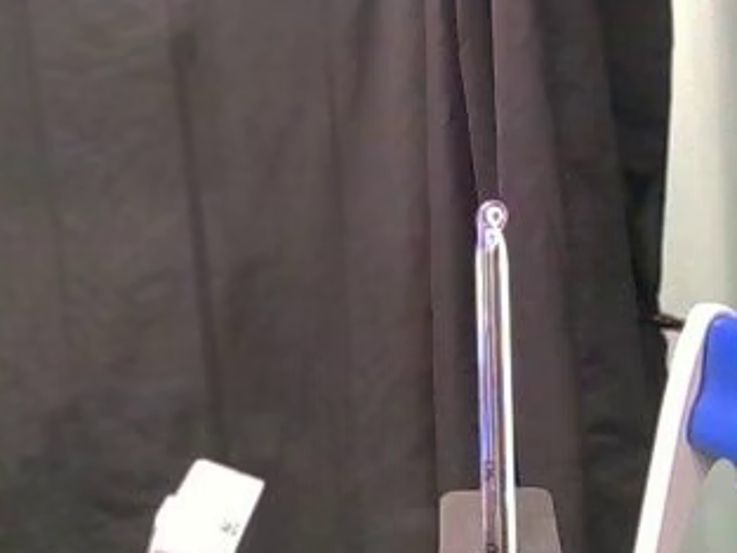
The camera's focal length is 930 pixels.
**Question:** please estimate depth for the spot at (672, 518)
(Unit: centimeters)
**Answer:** Maybe 49.4 cm.

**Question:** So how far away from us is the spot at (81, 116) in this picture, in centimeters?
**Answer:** Somewhere near 119.9 cm.

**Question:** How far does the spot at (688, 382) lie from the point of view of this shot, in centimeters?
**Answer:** Its depth is about 49.1 cm.

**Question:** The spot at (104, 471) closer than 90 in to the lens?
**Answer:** Yes.

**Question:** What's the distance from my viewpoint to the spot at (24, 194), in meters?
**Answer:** Depth: 1.212 m.

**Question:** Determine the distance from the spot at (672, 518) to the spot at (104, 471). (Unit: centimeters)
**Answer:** Just about 89.0 cm.

